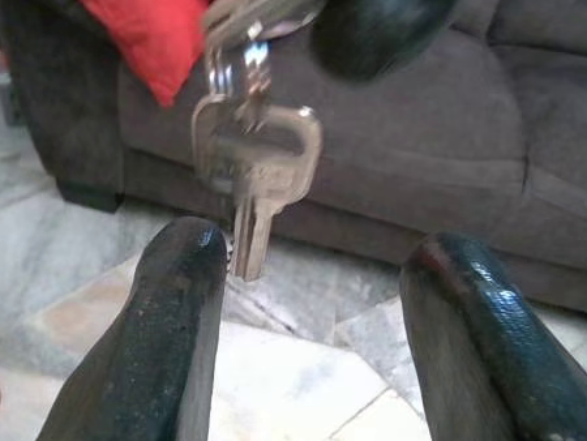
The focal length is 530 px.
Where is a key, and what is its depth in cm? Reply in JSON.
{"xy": [275, 175], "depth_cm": 9.8}
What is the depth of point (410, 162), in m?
0.883
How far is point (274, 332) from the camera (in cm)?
100.3
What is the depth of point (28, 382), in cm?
85.9
